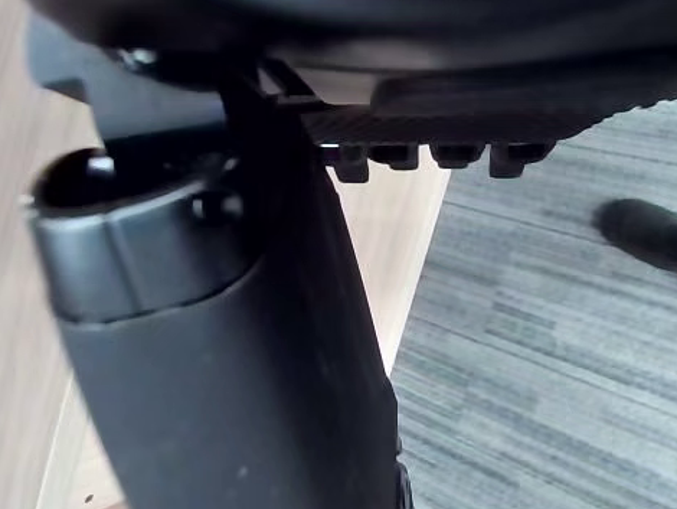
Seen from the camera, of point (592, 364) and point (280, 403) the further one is point (592, 364).
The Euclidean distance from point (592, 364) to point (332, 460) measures 23.8 inches.
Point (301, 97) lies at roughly 2.5 inches from the camera.
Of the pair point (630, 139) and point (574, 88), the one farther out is point (630, 139).
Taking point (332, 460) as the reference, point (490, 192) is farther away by 22.8 inches.
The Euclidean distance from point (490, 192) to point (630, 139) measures 7.7 inches.
